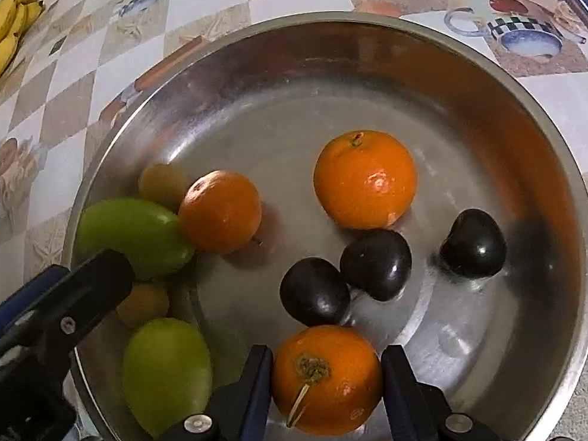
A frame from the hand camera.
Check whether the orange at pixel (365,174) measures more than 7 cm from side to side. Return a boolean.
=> False
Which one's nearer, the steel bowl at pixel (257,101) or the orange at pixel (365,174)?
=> The orange
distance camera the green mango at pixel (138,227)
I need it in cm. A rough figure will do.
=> 15 cm
